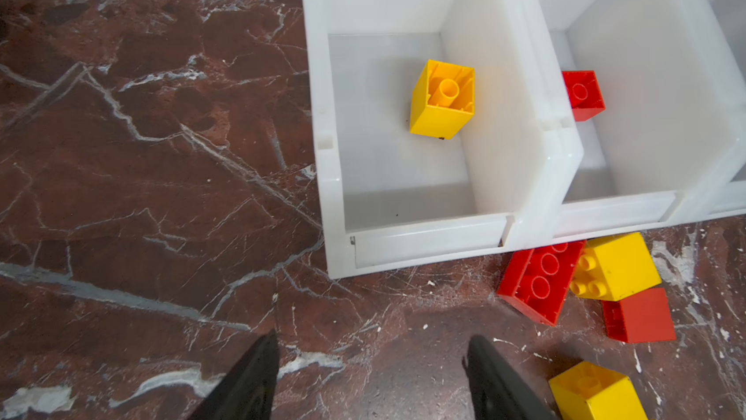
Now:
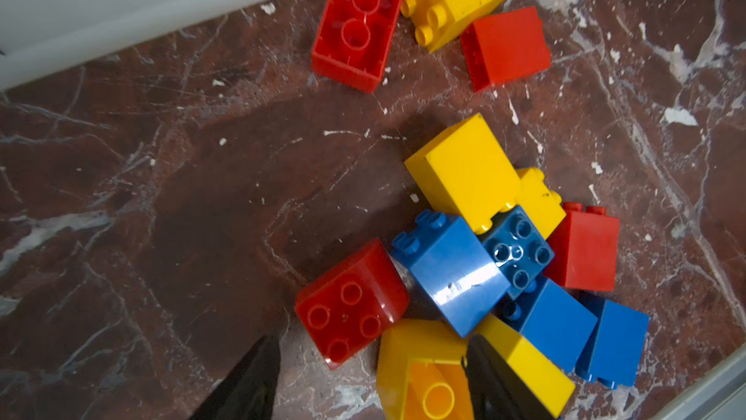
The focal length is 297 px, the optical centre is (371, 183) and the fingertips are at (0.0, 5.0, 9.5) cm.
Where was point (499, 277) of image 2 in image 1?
out of view
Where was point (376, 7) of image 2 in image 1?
[556, 271]
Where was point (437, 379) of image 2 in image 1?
out of view
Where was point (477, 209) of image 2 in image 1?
out of view
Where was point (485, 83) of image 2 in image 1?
[621, 338]
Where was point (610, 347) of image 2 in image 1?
out of view
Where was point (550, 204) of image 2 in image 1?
out of view
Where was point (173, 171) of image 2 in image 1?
[390, 340]
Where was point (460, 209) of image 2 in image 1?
out of view
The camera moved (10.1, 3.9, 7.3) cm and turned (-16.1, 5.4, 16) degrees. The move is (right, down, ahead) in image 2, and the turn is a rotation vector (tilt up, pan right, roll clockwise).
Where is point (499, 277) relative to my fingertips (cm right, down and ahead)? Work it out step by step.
In image 1: out of view, so can't triangulate
Depth ≈ 13.1 cm
Right of the camera ≈ 5.7 cm
Down from the camera ≈ 3.9 cm
Offset = (right, down, depth) - fingertips = (5.7, 3.9, 13.1) - (0.0, 5.0, 9.5) = (5.7, -1.1, 3.6) cm
Between the fingers? no
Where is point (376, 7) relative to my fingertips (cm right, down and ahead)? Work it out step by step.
In image 1: (556, 271)
Lens distortion: small
With the camera's turn undone = (556, 271) rotated by (16.1, -5.4, -16) degrees = (521, 138)
Shift in x = 521 - 376 = 145 px
Pixels from centre = 521 - 371 = 150 px
Depth = (focal length * move right - pixels from centre * move ahead) / shift = (297 * 10.1 - 150 * 7.3) / 145 = (2999.7 - 1095) / 145 = 1904.7 / 145 = 13.1 cm
Right of the camera ≈ 0.2 cm
Down from the camera ≈ -7.3 cm
Offset = (right, down, depth) - fingertips = (0.2, -7.3, 13.1) - (0.0, 5.0, 9.5) = (0.2, -12.3, 3.6) cm
Between the fingers? no
